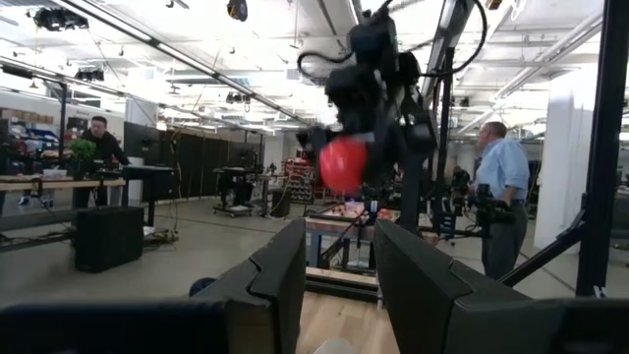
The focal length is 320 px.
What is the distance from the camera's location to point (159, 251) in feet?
11.987

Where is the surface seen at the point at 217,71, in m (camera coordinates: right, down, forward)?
(-1.597, -1.744, 5.117)

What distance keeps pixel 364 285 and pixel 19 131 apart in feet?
13.573

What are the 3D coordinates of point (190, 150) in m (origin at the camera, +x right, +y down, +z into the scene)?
(-2.105, -0.474, 5.283)

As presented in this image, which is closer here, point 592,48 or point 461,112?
point 592,48

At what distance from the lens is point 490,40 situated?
3.777m

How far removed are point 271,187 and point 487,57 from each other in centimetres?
372.6

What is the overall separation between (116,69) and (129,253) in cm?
345.9

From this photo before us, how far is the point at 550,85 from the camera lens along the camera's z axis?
4.120m

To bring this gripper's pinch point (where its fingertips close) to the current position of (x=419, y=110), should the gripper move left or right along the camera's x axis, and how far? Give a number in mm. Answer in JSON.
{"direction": "right", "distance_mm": 116}

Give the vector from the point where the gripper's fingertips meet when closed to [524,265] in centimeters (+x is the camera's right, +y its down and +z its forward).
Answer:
(42.7, 16.1, 55.4)

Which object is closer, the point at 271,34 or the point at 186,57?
the point at 271,34

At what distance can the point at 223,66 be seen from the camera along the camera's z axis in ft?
16.791

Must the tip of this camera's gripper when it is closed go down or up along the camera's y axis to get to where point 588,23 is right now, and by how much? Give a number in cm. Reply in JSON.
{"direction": "up", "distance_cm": 156.3}

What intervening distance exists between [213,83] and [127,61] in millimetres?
1362

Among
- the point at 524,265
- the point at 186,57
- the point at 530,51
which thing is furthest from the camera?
the point at 186,57

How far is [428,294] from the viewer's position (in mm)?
68

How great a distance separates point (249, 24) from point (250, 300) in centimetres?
436.6

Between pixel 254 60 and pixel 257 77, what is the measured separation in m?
0.453

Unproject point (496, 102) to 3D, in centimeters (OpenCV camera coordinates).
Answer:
(278.4, -118.5, 488.3)

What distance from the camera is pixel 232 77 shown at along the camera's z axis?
5273mm

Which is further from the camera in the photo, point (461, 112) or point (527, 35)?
point (461, 112)

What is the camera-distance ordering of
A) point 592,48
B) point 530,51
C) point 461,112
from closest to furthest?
point 592,48
point 530,51
point 461,112

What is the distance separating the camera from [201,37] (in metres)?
4.284

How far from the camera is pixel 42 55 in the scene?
4.698 m

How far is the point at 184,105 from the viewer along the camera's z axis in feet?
17.911

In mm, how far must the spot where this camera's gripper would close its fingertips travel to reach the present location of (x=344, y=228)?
1624
